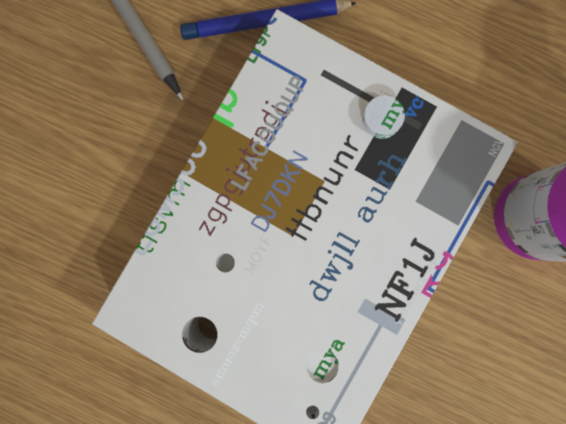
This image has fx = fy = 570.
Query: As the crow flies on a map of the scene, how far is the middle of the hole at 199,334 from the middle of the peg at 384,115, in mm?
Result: 126 mm.
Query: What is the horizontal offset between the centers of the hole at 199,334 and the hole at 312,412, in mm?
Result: 60 mm.
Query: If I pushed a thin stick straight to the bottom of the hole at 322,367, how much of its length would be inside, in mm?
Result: 4 mm.
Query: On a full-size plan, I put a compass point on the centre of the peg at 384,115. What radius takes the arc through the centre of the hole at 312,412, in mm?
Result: 133 mm.
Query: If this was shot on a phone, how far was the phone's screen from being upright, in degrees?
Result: 86°.
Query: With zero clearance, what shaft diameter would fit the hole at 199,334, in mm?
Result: 16 mm.
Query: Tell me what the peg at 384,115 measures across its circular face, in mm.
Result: 17 mm.
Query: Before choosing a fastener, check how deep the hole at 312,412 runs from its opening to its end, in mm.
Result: 9 mm.
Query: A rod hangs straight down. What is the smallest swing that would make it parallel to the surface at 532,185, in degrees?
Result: 0°.
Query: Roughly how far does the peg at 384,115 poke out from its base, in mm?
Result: 9 mm.
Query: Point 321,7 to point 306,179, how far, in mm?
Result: 98 mm.
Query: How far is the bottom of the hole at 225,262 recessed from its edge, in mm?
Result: 10 mm.
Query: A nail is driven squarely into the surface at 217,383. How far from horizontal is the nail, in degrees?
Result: 90°.
